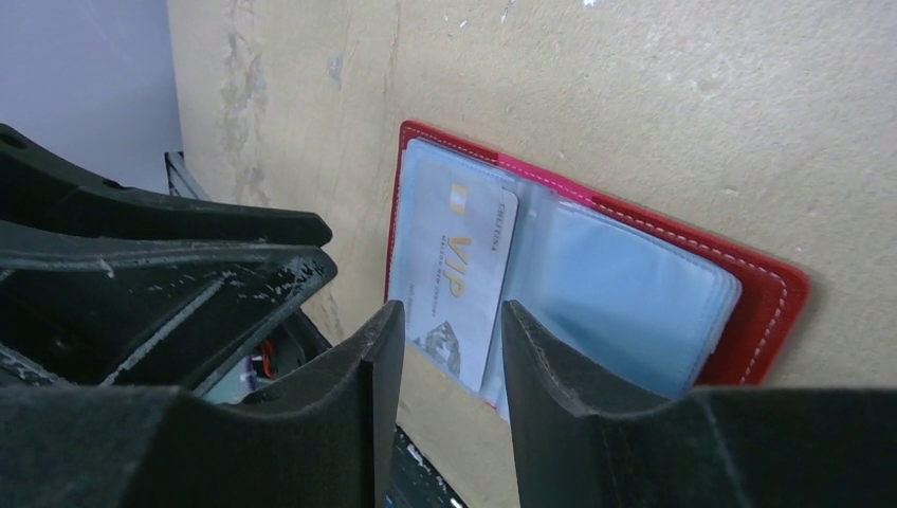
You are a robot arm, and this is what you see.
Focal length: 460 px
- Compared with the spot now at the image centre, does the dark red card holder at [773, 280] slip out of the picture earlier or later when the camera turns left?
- Earlier.
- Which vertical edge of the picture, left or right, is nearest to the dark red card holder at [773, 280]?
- Right.
